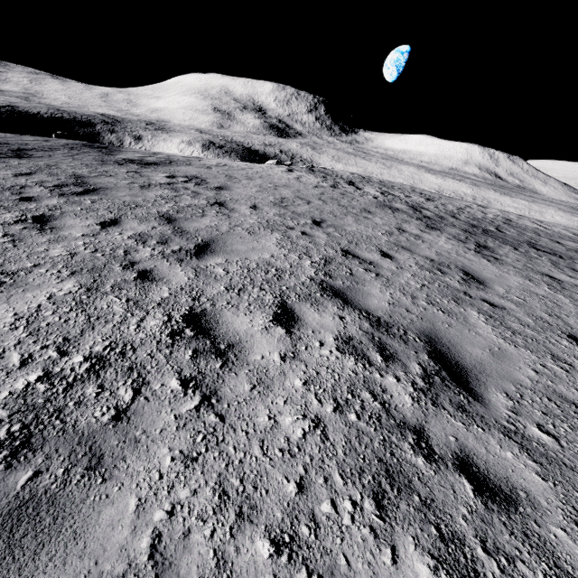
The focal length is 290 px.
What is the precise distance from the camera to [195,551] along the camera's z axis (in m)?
1.47

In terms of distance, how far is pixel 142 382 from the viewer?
7.72 feet

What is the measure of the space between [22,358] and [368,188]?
19.4 m

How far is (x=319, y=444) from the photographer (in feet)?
6.93

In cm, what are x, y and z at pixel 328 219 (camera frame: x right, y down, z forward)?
(121, -213, 891)

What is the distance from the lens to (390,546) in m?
1.62

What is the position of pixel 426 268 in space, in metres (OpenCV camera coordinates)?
(3.08, -0.45, 6.45)

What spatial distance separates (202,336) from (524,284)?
7.35 meters

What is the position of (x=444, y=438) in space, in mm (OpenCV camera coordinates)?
(1263, 1212, 2344)

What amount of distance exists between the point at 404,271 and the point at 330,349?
11.8 feet

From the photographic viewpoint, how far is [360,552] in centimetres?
158

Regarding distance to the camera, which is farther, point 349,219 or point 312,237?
point 349,219

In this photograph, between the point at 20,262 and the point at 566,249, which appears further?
the point at 566,249

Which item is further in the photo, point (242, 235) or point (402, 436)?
point (242, 235)

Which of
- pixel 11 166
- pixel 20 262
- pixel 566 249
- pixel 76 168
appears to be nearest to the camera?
pixel 20 262

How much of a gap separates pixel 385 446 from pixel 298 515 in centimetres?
85

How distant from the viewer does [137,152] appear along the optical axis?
15.0 meters

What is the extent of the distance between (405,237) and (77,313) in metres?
8.29

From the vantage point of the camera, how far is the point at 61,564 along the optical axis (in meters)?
1.34

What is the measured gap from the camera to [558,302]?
607 cm

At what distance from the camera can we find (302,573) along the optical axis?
57.5 inches

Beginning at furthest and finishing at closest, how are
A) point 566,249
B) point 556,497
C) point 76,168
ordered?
point 566,249 → point 76,168 → point 556,497

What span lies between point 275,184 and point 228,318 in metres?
11.1
